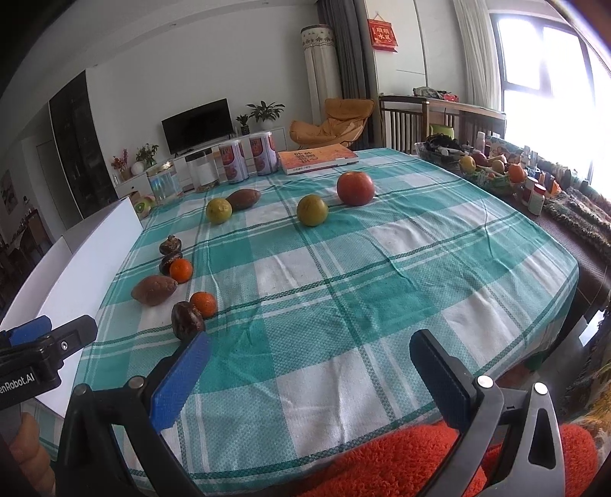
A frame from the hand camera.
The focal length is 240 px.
Am I right that the fruit basket near [492, 168] is closer to the camera than pixel [219, 455], or not? Return a boolean.
False

Depth of pixel [283, 317] from the viewer?
0.238 meters.

If I drew a straight line from the fruit basket near [492, 168] to pixel [219, 455], how long would it be?
0.943 meters.

